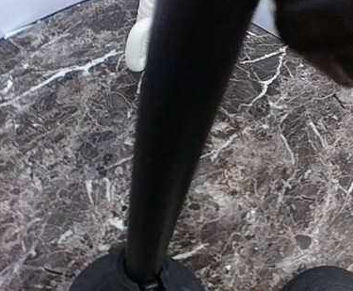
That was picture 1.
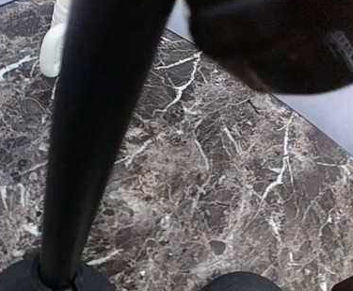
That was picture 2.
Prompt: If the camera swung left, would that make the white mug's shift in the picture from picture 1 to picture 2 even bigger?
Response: no

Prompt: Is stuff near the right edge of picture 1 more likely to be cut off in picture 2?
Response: no

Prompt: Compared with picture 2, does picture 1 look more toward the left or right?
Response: left

